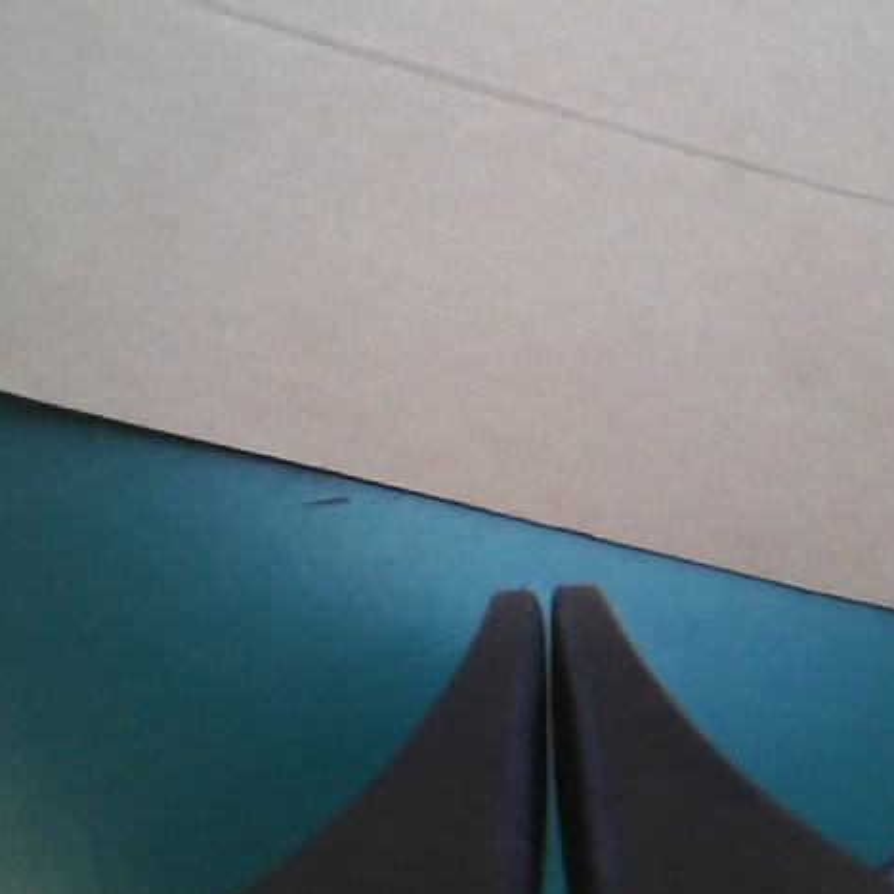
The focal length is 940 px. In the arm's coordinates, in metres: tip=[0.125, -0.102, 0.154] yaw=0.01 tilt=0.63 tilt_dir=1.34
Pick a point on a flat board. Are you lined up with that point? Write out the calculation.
Flat board: pixel (566, 289)
Spot straight below the gripper: (480, 658)
Offset right in the picture ≈ 0.021 m
Offset up in the picture ≈ 0.085 m
Picture right, in the arm's axes = (cos(yaw), sin(yaw)) = (cos(0.01), sin(0.01)) = (1.000, 0.010)
Picture up, in the arm's axes = (-sin(yaw), cos(yaw)) = (-0.010, 1.000)
Move = offset right × picture right + offset up × picture up = 0.021 × (1.000, 0.010) + 0.085 × (-0.010, 1.000) = (0.020, 0.085) m
Target = tip + move = (0.125, -0.102) + (0.020, 0.085) = (0.145, -0.017) m
Length of the move = √(0.020² + 0.085²) = 0.087 m
Lined up (within 0.02 m)? 0.087 ≥ 0.02, so no
